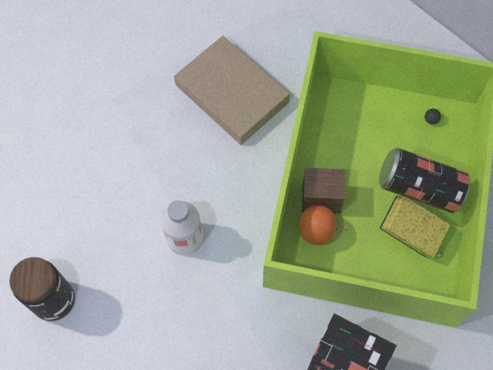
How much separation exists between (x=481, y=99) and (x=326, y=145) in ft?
0.877

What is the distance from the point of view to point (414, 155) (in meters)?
1.132

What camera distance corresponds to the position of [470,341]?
1.157m

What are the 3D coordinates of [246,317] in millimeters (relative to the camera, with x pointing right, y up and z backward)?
(-1, -203, -1175)

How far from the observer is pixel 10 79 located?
134.0cm

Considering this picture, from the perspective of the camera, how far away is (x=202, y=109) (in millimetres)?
1309

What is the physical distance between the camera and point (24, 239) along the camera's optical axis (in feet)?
4.025

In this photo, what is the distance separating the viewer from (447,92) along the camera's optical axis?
1296mm

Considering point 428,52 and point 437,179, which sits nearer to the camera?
point 437,179

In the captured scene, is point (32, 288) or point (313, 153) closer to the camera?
point (32, 288)

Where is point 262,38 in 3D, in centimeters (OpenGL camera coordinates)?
(2.8, 26.2, -136.7)

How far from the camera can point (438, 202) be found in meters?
1.134

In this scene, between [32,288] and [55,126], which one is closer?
[32,288]

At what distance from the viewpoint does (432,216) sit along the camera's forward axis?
117.4 centimetres

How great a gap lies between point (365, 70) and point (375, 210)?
0.240 metres

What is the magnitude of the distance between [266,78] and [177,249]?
0.333 metres

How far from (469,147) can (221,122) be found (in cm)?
41.7
